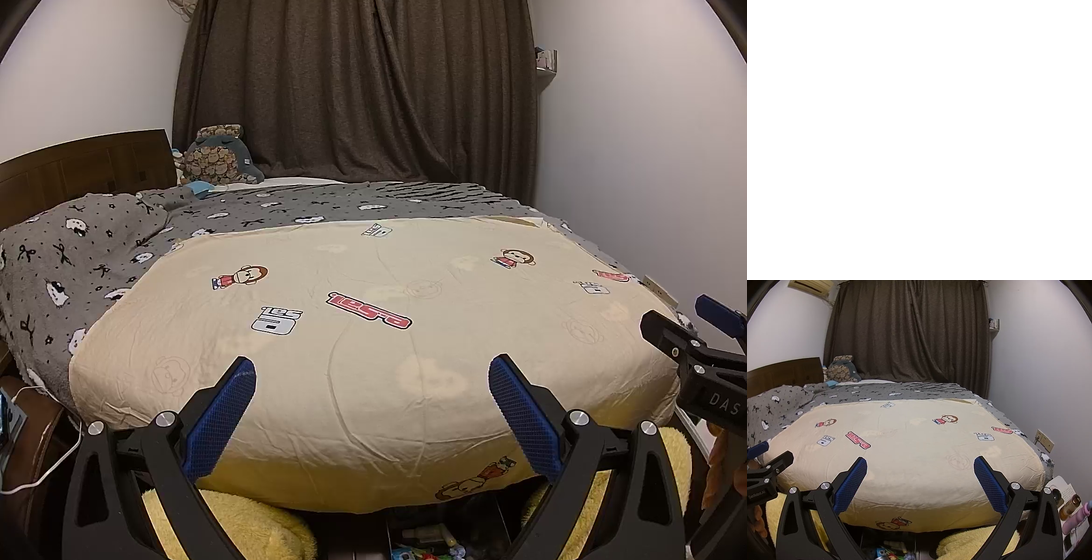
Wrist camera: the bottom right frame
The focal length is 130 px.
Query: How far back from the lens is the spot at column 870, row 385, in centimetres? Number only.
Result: 144.4
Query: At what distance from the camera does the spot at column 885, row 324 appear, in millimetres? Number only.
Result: 1441
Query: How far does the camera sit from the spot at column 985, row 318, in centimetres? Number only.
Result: 133.9
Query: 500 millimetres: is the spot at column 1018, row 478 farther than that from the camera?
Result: No
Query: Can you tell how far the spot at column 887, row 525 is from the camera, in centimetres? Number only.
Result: 29.9
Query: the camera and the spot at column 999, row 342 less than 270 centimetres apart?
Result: Yes
